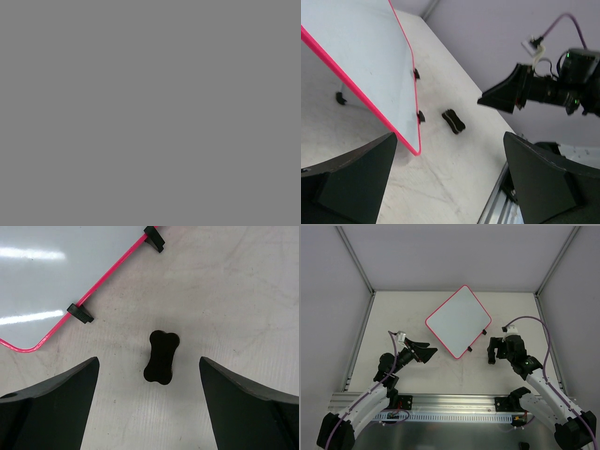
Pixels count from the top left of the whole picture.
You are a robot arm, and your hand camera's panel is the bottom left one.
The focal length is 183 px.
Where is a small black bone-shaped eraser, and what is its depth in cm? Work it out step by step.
Location: (161, 356)
Edges: (156, 381), (166, 332)
Span in the image = √((166 − 156)² + (381 − 332)²) = 50 px
Physical span ≈ 6.7 cm
Depth = focal length × physical span / span in the image = 183 × 6.7 / 50 = 24.5 cm
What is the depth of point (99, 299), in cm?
27.7
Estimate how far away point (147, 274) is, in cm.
26.8
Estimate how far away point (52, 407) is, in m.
0.08
